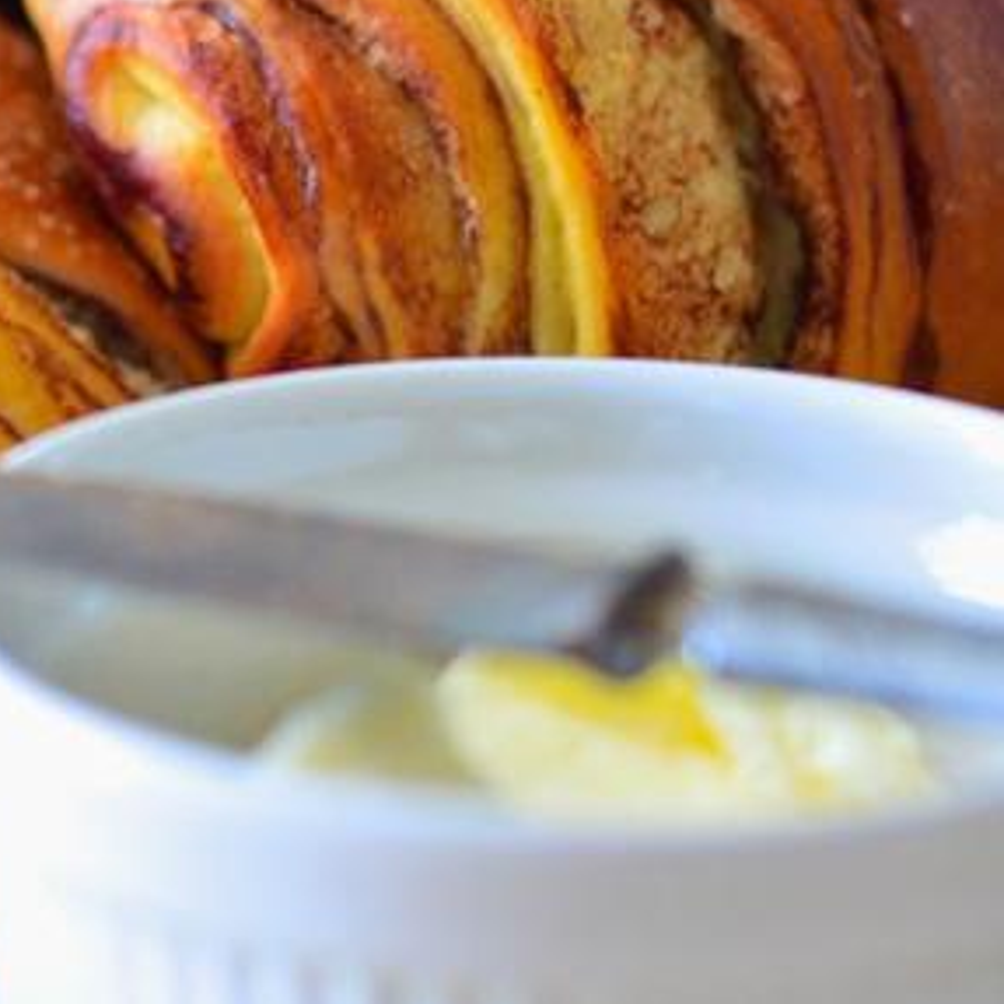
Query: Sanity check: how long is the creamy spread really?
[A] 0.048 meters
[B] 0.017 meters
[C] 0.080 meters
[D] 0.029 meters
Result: A
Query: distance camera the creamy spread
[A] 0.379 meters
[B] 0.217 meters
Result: A
